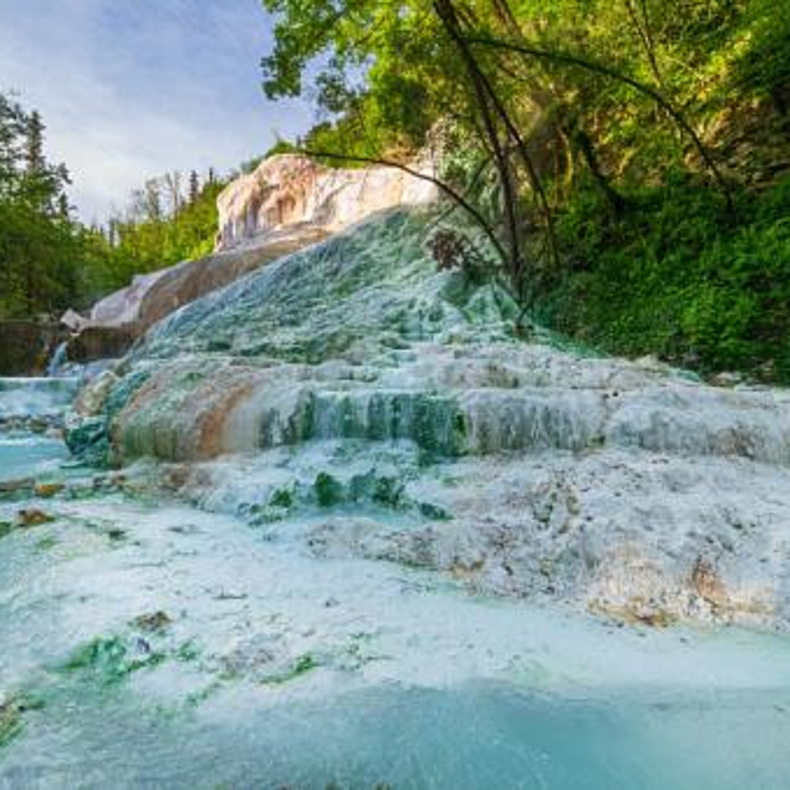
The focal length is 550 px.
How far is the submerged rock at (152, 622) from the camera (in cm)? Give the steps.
Edge pixels: (132, 621), (172, 621)
True span ~ 15.6 cm
Span in pixels = 172 - 132 = 40 px
Depth = focal length * true span / span in pixels = 550 * 15.6 / 40 = 214.5 cm
